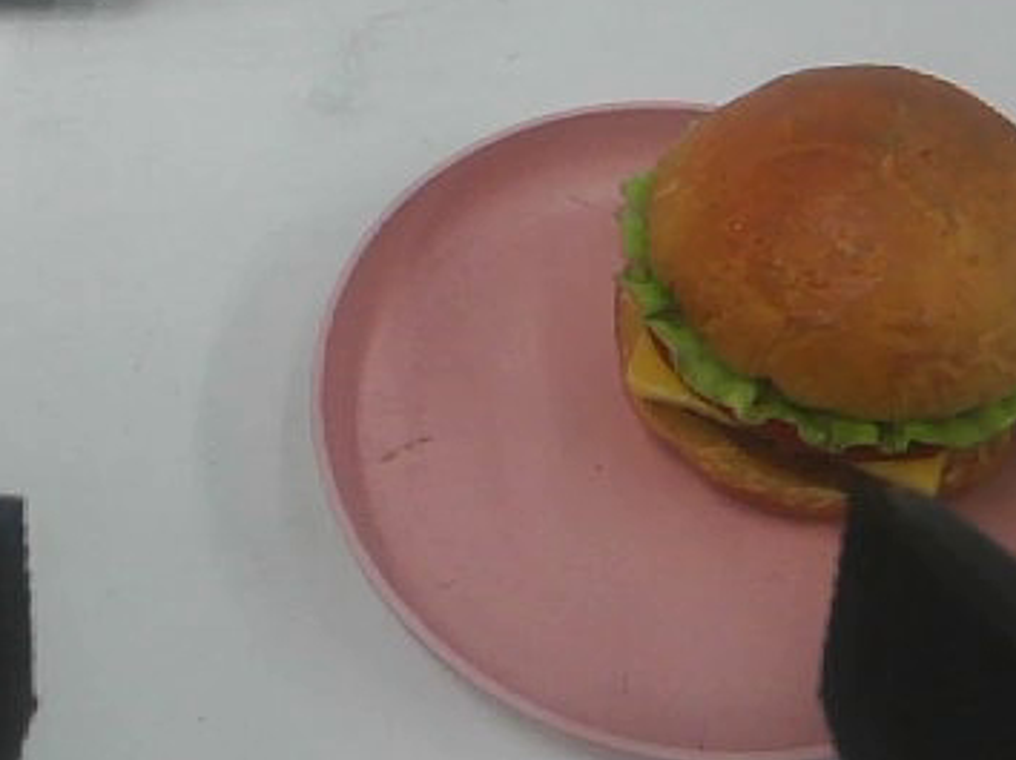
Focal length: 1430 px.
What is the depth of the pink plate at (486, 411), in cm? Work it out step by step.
True size ≈ 18.4 cm
Opposite edges: (466, 152), (665, 754)
Size in the image = √((665 - 466)² + (754 - 152)²) = 634 px
Distance from the camera = focal length · true size / size in the image = 1430 · 18.4 / 634 = 41.5 cm
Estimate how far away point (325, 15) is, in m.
0.537
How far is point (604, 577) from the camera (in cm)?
38.1
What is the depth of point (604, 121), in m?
0.457
